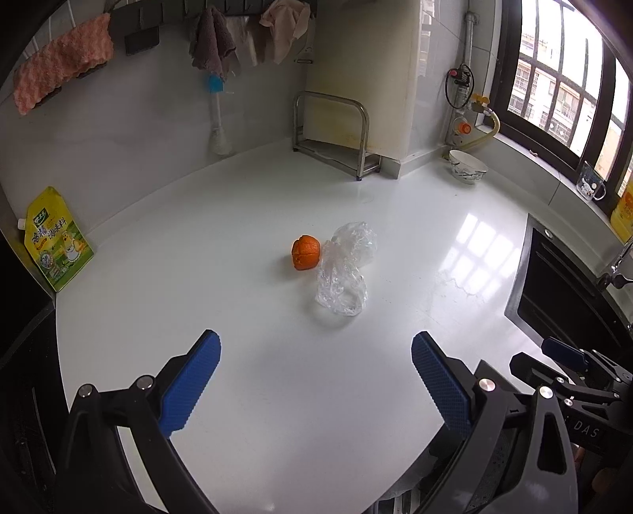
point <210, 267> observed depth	32.0 cm.
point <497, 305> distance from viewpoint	29.0 cm.
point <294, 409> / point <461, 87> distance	79.6 cm.
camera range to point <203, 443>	17.2 cm.
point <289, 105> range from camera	48.8 cm.
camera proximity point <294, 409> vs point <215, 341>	Point <215, 341>.
